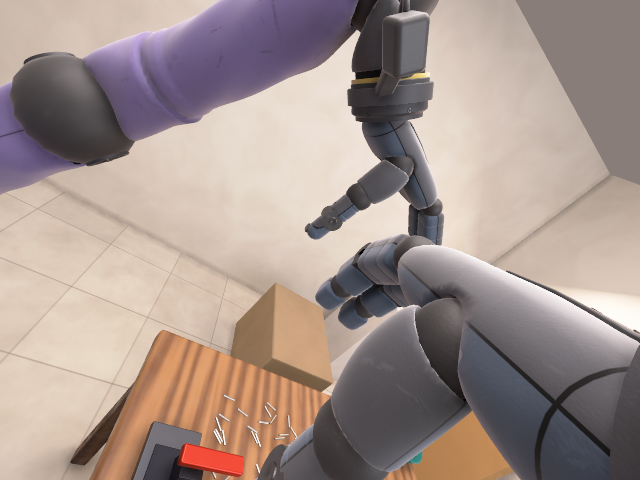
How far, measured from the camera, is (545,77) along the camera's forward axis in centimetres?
180.3

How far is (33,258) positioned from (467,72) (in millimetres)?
2601

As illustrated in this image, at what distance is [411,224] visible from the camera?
0.281 m

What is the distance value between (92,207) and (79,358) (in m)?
1.076

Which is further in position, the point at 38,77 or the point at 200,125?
the point at 200,125

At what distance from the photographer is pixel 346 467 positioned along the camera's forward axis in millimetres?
71

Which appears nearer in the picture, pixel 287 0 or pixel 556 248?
pixel 287 0

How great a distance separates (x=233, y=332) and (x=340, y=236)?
1048 mm

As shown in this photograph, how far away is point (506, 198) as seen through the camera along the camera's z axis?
2.244 meters

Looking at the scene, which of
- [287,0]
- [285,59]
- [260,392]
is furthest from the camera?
[260,392]

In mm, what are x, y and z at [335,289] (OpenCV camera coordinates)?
(9, 29, 167)

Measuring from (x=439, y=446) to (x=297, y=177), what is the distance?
2.125 m

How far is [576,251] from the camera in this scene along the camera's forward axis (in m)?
2.121

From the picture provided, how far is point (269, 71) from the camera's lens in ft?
0.737

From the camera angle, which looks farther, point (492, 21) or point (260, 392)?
point (492, 21)

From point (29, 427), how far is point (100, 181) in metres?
1.380

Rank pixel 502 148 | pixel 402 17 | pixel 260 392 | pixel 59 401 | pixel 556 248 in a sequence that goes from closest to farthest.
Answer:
pixel 402 17, pixel 260 392, pixel 59 401, pixel 502 148, pixel 556 248

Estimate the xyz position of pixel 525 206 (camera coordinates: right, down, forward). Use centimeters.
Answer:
(163.2, -26.6, 230.1)

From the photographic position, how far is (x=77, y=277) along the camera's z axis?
1551 millimetres

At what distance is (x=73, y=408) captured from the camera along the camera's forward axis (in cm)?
117.6

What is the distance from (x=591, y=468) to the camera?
3.8 centimetres

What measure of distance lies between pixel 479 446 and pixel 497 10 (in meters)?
2.600

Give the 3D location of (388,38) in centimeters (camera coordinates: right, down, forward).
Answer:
(3.4, -10.0, 14.4)
